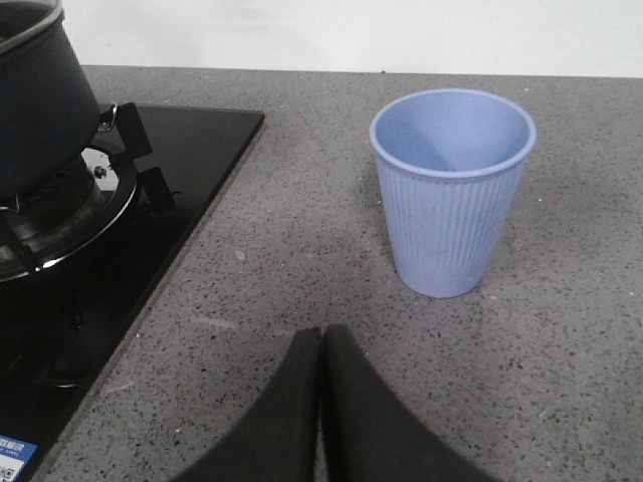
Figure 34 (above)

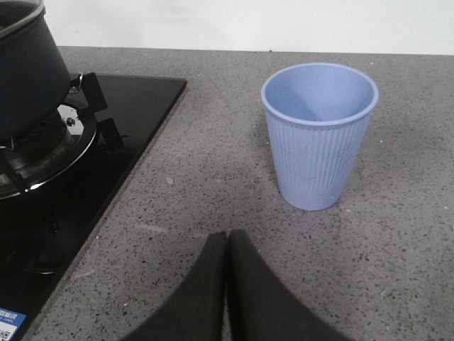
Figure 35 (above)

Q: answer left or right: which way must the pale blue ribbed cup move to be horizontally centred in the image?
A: left
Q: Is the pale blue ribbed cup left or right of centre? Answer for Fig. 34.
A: right
